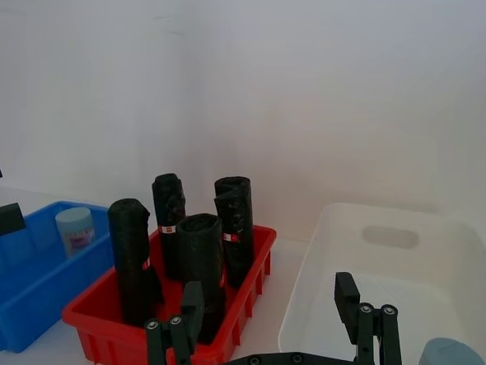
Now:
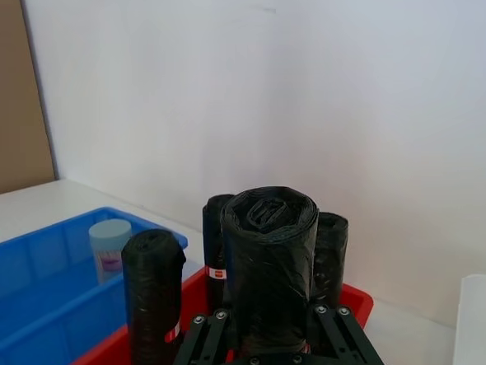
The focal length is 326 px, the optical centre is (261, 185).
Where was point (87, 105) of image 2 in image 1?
[17, 113]
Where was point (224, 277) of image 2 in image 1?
[173, 231]
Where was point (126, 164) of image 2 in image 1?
[65, 164]
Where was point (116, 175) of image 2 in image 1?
[55, 176]
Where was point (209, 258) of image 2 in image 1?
[161, 219]
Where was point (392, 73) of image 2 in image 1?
[272, 80]
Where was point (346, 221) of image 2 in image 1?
[248, 179]
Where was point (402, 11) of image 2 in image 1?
[272, 38]
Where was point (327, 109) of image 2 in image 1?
[232, 106]
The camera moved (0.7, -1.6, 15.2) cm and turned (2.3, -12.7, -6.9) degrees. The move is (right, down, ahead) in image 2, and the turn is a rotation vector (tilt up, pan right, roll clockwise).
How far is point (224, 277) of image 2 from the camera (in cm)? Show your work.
In image 1: (173, 231)
Lens distortion: small
Corrected for the turn = (173, 231) rotated by (-2.3, 12.7, 6.9) degrees = (241, 236)
Parallax in y = 236 - 277 = -41 px
Pixels from centre = 236 - 185 = 51 px
Depth = (focal length · move down - pixels from centre · move ahead) / parallax = (326 · (-1.6) - 51 · 15.2) / (-41) = (-521.6 - 775.2) / (-41) = -1296.8 / (-41) = 31.6 cm
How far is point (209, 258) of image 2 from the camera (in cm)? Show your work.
In image 1: (161, 219)
Lens distortion: small
Corrected for the turn = (161, 219) rotated by (-2.3, 12.7, 6.9) degrees = (232, 223)
Parallax in y = 223 - 258 = -35 px
Pixels from centre = 223 - 185 = 38 px
Depth = (focal length · move down - pixels from centre · move ahead) / parallax = (326 · (-1.6) - 38 · 15.2) / (-35) = (-521.6 - 577.6) / (-35) = -1099.2 / (-35) = 31.4 cm
